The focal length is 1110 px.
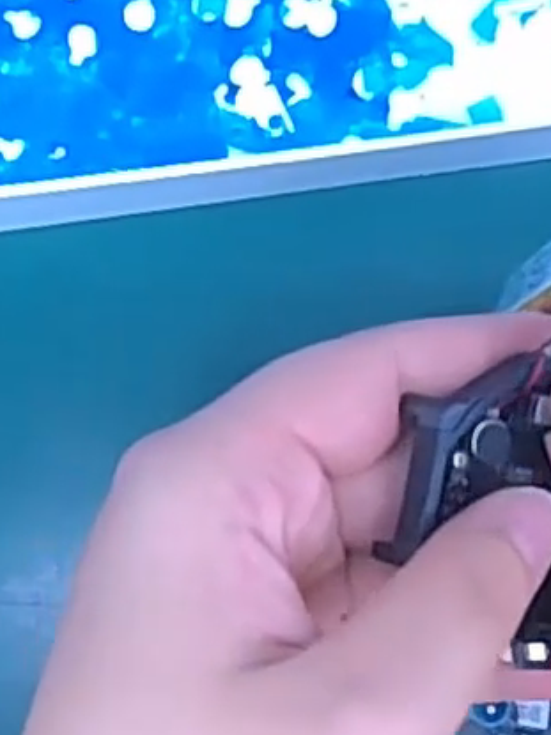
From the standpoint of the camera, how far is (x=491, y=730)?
224 millimetres

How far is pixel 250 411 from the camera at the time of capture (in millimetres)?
171

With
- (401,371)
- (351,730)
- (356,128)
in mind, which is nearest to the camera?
(351,730)

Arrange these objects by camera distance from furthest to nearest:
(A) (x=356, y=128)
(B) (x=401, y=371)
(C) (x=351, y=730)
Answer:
(A) (x=356, y=128), (B) (x=401, y=371), (C) (x=351, y=730)

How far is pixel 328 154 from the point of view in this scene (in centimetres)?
26.1

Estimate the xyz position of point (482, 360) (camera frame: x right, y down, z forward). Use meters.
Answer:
(0.035, -0.001, 0.185)

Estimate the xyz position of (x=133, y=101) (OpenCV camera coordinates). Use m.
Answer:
(-0.033, -0.062, 0.263)

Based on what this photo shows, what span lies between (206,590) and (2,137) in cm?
14.6

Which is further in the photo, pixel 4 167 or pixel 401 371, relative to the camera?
pixel 4 167

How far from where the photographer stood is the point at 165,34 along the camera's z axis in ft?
0.87

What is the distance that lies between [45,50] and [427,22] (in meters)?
0.09

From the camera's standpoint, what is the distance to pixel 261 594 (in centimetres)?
16.0

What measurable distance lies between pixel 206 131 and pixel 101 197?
0.03m

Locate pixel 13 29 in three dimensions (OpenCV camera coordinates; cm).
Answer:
(-6.1, -7.8, 26.3)

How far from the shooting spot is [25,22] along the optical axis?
0.864 ft

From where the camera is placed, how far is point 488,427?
7.36 inches

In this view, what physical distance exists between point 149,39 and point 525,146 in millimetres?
90

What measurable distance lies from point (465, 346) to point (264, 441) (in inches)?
1.59

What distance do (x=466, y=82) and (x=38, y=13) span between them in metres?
0.10

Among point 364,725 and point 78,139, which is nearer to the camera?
point 364,725

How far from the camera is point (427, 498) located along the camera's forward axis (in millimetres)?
178

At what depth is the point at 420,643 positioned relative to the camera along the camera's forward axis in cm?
15.1

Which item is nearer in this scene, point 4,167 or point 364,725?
point 364,725
